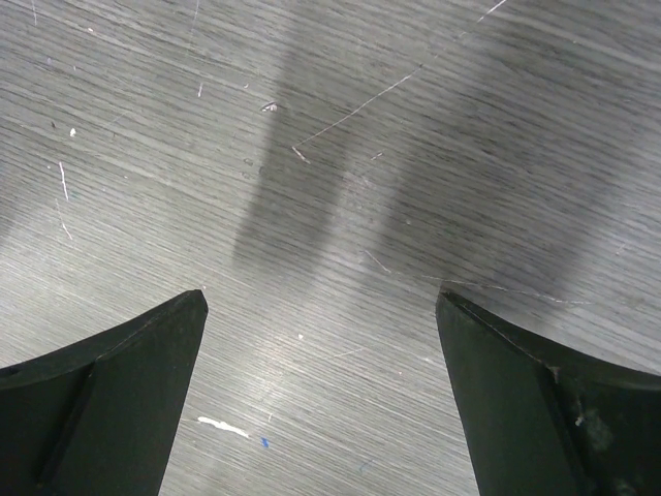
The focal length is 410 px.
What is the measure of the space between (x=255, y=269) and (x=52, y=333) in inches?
5.86

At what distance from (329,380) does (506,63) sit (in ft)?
0.47

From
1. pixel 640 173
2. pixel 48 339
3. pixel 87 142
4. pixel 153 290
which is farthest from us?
pixel 48 339

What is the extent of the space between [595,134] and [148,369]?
0.14 meters

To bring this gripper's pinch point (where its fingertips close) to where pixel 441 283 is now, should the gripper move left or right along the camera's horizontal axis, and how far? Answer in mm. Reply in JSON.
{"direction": "right", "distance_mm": 44}

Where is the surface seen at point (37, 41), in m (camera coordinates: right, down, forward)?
(-0.104, -0.076, 0.145)

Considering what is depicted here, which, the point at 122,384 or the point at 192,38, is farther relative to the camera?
the point at 192,38

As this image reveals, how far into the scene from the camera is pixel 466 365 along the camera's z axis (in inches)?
4.69

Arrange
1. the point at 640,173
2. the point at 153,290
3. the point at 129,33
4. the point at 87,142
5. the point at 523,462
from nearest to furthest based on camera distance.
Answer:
the point at 523,462 → the point at 640,173 → the point at 129,33 → the point at 87,142 → the point at 153,290

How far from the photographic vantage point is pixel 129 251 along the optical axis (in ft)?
0.60

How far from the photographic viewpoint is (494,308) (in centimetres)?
14.6

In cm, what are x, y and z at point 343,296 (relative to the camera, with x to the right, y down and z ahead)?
(0.7, 1.7, 16.2)

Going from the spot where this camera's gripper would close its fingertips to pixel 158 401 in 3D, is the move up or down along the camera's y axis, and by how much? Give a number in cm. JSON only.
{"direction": "down", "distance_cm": 2.3}

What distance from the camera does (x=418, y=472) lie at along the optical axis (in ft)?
0.66

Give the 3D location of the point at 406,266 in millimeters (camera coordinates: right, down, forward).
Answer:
(30, 5, 148)

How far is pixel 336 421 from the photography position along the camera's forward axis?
199 millimetres

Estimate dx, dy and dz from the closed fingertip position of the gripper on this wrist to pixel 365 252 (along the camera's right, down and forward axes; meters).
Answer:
(0.017, -0.018, 0.000)

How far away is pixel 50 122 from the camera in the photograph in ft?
0.53

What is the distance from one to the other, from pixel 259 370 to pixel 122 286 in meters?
0.08

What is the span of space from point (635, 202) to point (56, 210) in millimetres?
223

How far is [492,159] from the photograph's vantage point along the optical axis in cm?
12.2

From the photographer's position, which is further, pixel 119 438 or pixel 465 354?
pixel 465 354

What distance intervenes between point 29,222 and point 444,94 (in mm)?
194

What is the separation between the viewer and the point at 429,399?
176mm

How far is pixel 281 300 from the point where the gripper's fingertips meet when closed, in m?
0.03

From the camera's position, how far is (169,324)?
11.9 cm
